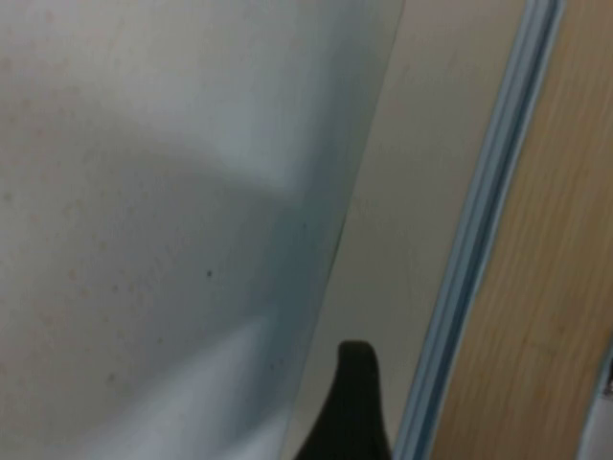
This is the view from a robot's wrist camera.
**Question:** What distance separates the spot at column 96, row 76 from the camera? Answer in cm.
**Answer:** 7.7 cm

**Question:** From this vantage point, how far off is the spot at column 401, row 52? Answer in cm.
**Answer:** 16.6 cm

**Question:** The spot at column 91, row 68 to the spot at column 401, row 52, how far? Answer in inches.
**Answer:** 4.3 in

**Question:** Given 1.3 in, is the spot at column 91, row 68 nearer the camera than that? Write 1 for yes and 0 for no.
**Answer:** 0

